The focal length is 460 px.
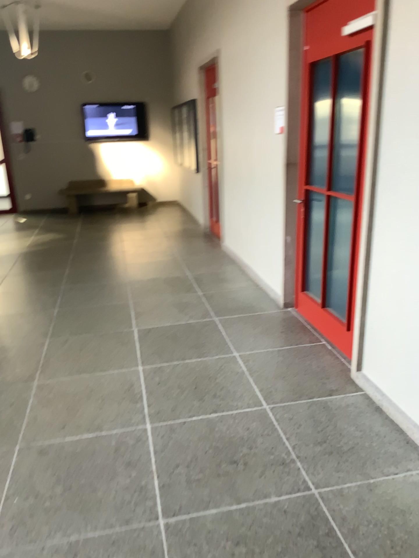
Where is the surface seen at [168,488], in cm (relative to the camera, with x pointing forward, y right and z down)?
(213, -20, 97)

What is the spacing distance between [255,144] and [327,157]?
85 cm

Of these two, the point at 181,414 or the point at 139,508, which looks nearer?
the point at 139,508

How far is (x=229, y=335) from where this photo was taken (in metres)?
3.65

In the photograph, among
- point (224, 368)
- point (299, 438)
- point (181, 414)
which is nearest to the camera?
point (299, 438)

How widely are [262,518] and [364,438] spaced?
769 millimetres

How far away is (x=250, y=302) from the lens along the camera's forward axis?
169 inches

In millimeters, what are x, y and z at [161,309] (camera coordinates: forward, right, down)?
(4250, -450, 297)

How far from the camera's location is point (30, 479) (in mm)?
2213

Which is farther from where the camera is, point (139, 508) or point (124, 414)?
point (124, 414)

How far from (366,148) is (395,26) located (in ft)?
1.96

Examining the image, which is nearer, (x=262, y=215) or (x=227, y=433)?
(x=227, y=433)

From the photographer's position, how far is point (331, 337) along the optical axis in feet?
10.9

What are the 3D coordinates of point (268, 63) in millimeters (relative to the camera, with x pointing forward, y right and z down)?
(3953, 497, -1836)

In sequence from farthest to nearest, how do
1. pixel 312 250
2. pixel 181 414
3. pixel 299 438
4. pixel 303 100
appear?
pixel 312 250, pixel 303 100, pixel 181 414, pixel 299 438

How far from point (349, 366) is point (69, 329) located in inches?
89.5

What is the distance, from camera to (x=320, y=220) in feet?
13.3

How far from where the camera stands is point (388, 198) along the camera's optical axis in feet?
7.92

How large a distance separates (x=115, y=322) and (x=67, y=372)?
2.88 feet

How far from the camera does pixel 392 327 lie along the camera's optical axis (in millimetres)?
2482

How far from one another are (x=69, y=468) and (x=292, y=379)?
144 centimetres

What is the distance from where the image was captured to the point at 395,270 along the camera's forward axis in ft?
7.93

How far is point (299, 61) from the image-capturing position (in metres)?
3.38
